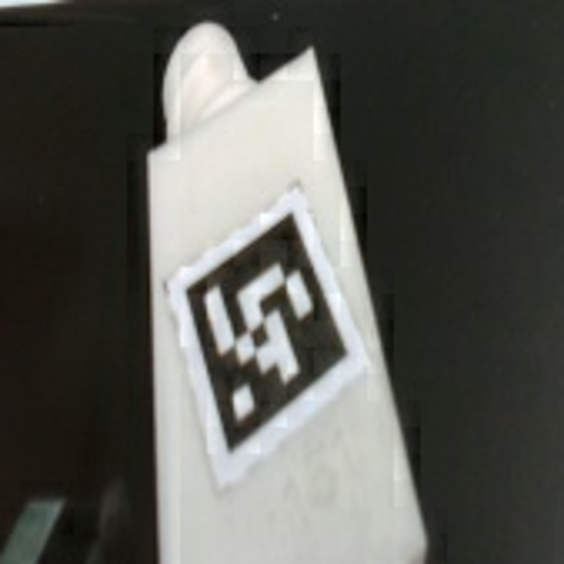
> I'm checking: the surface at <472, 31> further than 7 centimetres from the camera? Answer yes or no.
yes
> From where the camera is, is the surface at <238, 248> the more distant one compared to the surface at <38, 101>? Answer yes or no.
no
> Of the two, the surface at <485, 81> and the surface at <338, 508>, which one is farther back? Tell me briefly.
The surface at <485, 81>.
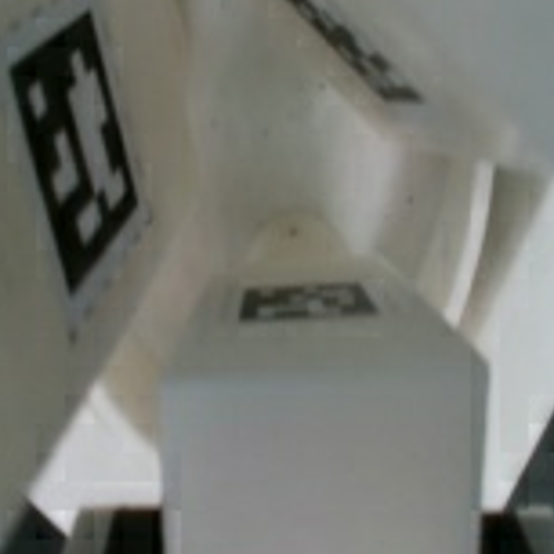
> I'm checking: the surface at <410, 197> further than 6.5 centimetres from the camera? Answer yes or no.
yes
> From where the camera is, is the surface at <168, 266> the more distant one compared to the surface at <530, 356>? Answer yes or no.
yes
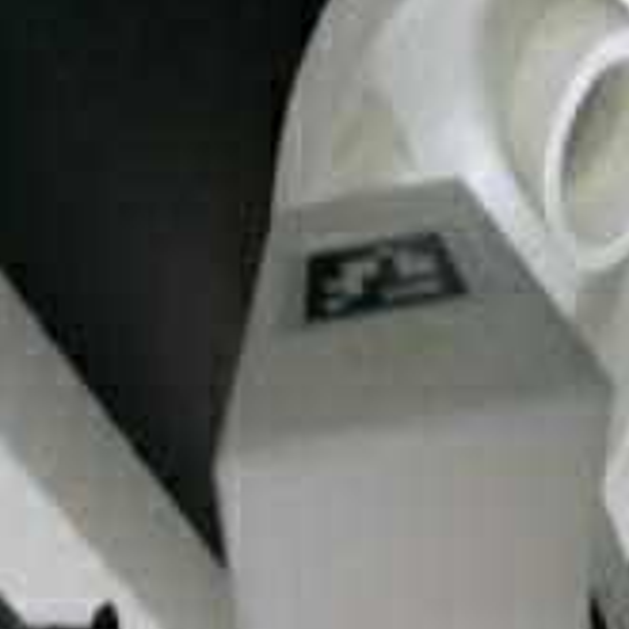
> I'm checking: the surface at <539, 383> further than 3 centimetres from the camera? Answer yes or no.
yes
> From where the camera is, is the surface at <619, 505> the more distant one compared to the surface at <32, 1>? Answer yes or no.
yes
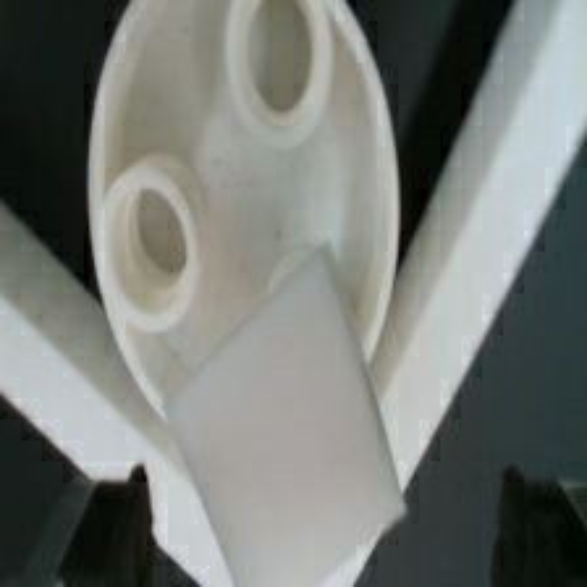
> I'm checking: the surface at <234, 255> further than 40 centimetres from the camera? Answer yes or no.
no
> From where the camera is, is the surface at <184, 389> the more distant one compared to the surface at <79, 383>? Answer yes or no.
no
